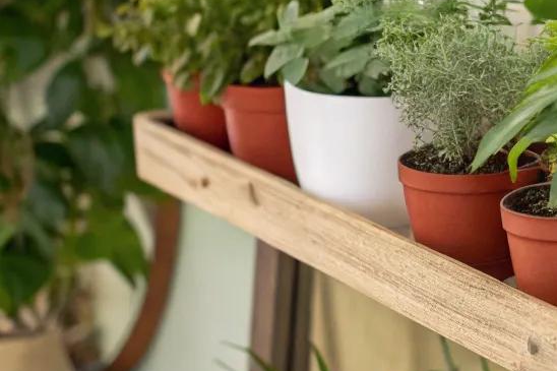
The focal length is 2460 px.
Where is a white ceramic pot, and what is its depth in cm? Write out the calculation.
Position in the image: (349, 152)
Endpoints: (294, 86), (408, 224)
Apparent size = √((408 − 294)² + (224 − 86)²) = 179 px
True size ≈ 12.7 cm
Depth = focal length × true size ÷ apparent size = 2460 × 12.7 ÷ 179 = 174.5 cm
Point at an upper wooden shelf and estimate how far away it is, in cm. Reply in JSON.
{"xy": [477, 301], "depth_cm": 157.7}
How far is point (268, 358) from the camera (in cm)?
211.4
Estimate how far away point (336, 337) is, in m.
2.147
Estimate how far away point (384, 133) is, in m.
1.741
